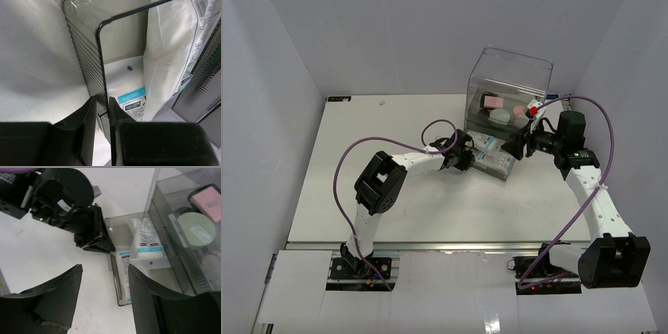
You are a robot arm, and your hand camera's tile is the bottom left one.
you're the gripper. is the pink palette seen at (209, 201) less than 20 cm from your fingertips? Reply YES or NO.

NO

How far apart are the fingertips and the pale green round compact seen at (193, 229), in centimeters?

About 22.0 cm.

